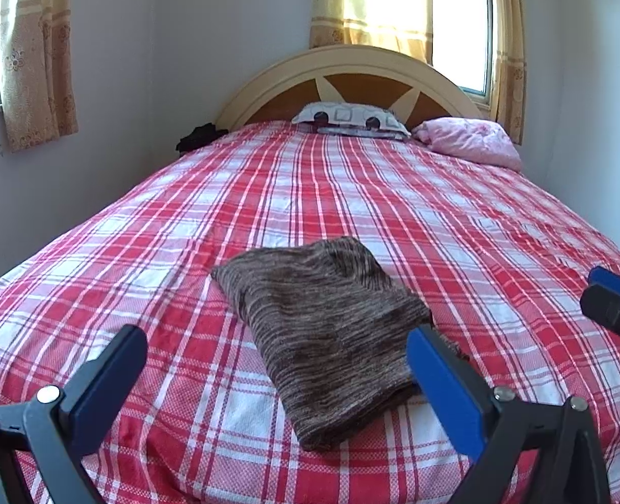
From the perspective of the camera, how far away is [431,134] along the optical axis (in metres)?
1.50

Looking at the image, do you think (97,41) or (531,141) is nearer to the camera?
(97,41)

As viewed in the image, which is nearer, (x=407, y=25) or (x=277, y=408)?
(x=277, y=408)

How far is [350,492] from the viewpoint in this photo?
7.59 inches

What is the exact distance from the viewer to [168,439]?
8.12 inches

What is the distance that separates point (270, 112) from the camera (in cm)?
186.4

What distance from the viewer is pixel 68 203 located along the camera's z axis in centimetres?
114.8

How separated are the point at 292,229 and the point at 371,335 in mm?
315

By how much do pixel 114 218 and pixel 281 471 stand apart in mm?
572

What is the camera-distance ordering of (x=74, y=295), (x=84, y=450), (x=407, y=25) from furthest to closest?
(x=407, y=25), (x=74, y=295), (x=84, y=450)

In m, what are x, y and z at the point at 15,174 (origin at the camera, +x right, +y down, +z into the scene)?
(-1.154, -0.297, 0.791)

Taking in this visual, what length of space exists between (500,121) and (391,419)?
2.18m

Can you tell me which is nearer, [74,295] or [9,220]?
[74,295]

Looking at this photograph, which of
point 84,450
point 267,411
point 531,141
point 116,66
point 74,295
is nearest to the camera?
point 84,450

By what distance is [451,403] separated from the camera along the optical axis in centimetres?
7.5

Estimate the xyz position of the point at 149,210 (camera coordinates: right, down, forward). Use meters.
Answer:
(-0.338, -0.087, 0.594)

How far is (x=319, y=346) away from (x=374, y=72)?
190.3cm

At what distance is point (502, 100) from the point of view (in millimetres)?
1646

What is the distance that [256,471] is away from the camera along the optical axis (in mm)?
202

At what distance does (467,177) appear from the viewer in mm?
1079

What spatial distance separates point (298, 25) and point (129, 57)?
3.569 ft

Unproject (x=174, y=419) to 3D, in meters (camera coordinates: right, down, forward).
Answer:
(-0.114, 0.149, 0.226)
